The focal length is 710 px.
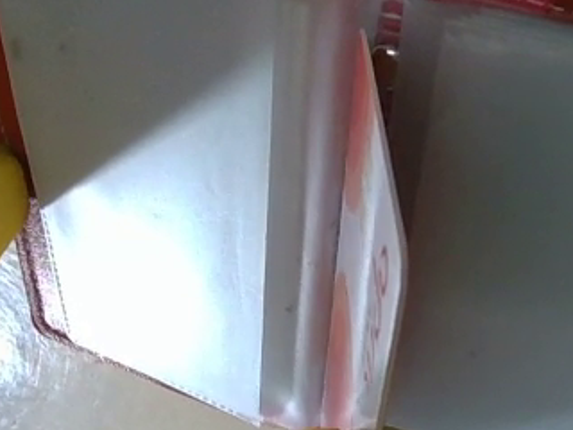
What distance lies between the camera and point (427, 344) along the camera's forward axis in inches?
4.92

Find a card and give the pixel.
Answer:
[366, 230]

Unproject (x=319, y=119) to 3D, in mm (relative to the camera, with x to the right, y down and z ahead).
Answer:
(5, -15, 108)

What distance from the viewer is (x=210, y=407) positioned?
171 millimetres

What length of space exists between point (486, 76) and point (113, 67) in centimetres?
6.3

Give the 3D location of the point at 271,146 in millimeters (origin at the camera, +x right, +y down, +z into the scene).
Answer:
(-2, -11, 114)

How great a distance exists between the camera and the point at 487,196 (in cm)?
10.4

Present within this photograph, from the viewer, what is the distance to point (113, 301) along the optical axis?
0.158 metres

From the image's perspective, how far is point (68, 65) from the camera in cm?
12.6

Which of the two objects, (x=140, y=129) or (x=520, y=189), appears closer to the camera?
(x=520, y=189)

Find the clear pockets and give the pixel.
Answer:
[149, 158]

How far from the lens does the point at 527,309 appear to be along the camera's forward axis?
112mm

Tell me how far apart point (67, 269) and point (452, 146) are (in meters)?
0.095

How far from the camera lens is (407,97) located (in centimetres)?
10.2

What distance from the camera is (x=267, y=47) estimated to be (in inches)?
4.14

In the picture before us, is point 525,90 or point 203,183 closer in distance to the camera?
point 525,90

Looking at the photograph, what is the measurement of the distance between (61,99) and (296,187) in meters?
0.048

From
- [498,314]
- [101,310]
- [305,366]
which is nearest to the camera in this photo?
[498,314]

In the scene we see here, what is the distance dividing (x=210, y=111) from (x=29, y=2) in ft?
0.123
